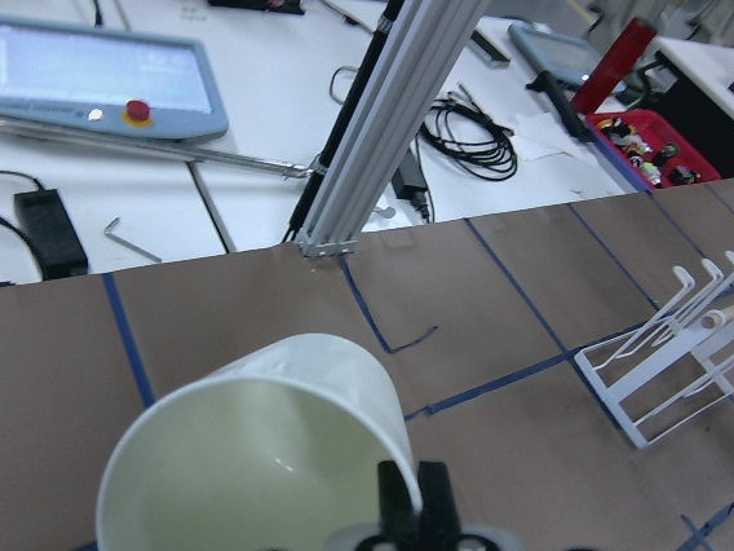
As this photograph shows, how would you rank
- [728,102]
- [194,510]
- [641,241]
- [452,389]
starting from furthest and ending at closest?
[728,102], [641,241], [452,389], [194,510]

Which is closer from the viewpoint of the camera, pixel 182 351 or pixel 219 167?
pixel 182 351

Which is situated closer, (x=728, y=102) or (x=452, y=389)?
(x=452, y=389)

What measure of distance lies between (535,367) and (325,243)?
0.292m

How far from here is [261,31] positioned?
3.598 feet

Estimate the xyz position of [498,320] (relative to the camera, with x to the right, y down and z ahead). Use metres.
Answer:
(0.163, 0.055, 0.742)

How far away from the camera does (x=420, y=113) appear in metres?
0.565

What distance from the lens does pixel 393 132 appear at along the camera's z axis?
56.8cm

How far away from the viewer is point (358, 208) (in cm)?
64.2

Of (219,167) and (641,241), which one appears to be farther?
(641,241)

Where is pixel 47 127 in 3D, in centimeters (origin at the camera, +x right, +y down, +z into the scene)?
(-37.2, -17.2, 70.3)

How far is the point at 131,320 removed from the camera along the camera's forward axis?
1.805 ft

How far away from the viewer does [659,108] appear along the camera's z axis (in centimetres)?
212.0

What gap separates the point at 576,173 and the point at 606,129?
7.89 inches

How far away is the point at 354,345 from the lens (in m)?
0.224

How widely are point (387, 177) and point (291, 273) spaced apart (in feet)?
0.485

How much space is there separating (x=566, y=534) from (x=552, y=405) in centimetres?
14.8

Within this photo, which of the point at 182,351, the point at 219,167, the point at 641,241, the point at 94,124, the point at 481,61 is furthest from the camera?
the point at 481,61

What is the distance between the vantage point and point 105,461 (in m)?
0.466

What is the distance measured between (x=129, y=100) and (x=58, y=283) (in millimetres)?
355

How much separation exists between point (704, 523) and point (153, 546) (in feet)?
2.254

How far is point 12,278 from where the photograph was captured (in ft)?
1.945

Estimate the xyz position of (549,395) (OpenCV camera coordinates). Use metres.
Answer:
(0.213, 0.139, 0.694)
